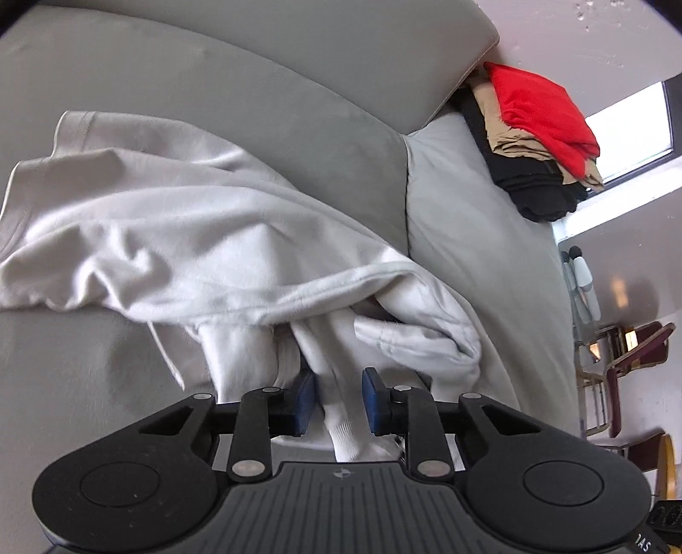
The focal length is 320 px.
range to pixel (280,65)	12.2 in
pixel (267,110) depth beyond pixel (177,326)	4.9 in
closer to camera (pixel (101,343) vs pixel (607,336))	Pixel (101,343)
more distant: pixel (224,74) or pixel (193,281)	Pixel (224,74)
Distance (pixel (101,343), pixel (177,326))	1.7 in
